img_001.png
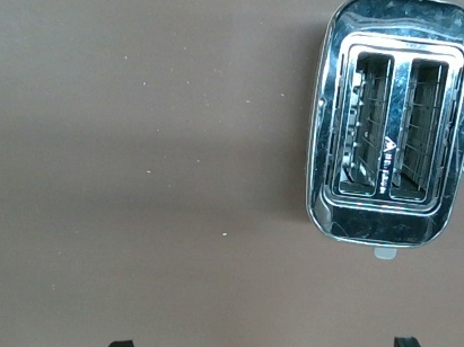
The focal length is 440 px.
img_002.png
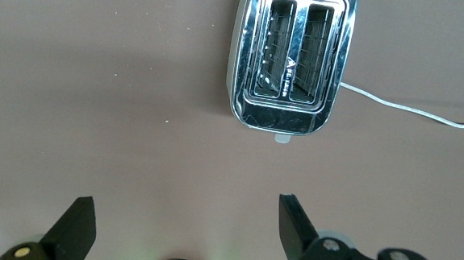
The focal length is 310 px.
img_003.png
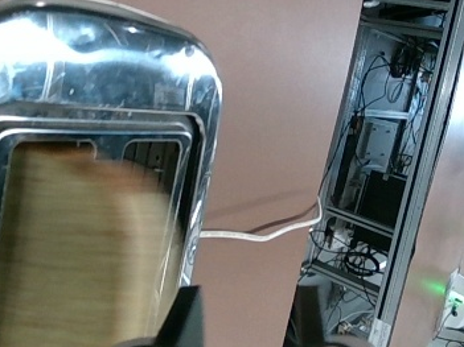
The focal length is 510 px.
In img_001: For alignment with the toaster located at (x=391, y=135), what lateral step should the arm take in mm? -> right by 109 mm
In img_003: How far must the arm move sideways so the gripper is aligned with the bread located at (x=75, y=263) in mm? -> left by 69 mm
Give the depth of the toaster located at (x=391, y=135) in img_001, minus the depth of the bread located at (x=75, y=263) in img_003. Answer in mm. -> 231 mm
